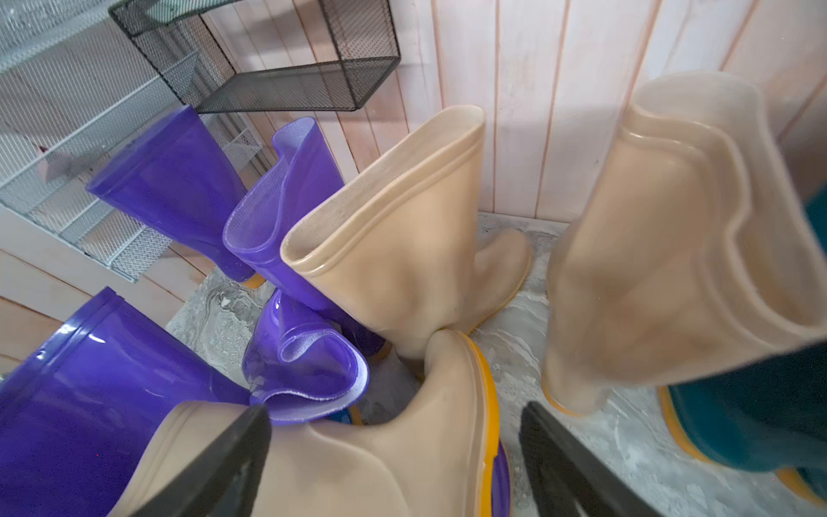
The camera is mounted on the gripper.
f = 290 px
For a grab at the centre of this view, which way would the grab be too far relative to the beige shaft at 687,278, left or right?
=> Left
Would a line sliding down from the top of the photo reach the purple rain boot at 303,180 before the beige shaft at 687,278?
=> Yes
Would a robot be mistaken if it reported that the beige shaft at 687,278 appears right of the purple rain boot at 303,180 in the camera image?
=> No
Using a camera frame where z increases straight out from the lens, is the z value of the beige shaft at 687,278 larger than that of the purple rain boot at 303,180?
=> No
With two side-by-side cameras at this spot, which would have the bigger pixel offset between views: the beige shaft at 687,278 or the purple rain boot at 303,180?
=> The beige shaft
